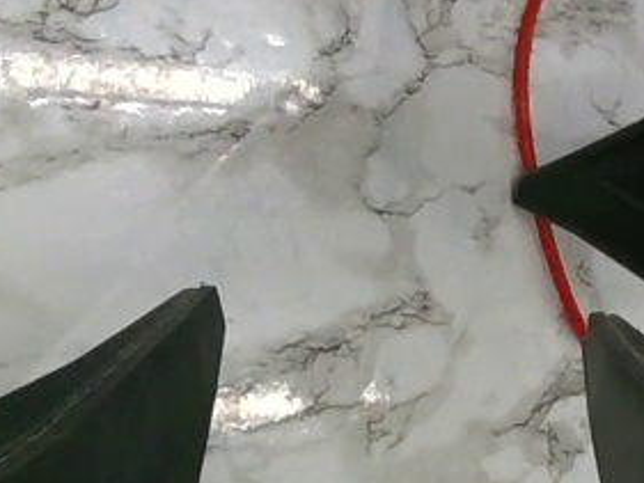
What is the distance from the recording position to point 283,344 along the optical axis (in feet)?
0.981

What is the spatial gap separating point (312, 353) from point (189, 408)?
0.171 metres

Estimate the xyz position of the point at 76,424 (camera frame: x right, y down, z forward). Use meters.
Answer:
(-0.025, 0.019, 0.098)

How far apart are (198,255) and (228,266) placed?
0.035ft

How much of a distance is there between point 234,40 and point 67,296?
0.093 metres

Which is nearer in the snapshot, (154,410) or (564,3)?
(154,410)

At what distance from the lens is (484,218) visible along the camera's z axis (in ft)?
1.128

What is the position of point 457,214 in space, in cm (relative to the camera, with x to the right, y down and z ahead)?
(5.1, -1.0, 33.6)

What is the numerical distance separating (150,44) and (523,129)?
152mm

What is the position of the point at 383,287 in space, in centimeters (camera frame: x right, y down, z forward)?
(2.3, 1.6, 32.0)

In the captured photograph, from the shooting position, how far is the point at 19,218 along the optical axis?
25.4 cm

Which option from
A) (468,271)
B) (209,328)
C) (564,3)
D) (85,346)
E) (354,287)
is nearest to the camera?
(209,328)

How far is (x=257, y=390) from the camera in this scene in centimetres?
29.5

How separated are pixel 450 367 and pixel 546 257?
6.5 centimetres

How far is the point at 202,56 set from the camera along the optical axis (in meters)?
0.280

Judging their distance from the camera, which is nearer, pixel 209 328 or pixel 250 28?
pixel 209 328

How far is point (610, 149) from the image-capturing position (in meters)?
0.309

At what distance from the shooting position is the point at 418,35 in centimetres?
32.3

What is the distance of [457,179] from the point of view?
33.6cm

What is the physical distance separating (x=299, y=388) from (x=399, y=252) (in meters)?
0.060

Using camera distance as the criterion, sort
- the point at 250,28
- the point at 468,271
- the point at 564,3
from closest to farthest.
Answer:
1. the point at 250,28
2. the point at 468,271
3. the point at 564,3

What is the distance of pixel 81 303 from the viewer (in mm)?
264

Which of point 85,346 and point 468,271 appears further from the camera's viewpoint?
point 468,271
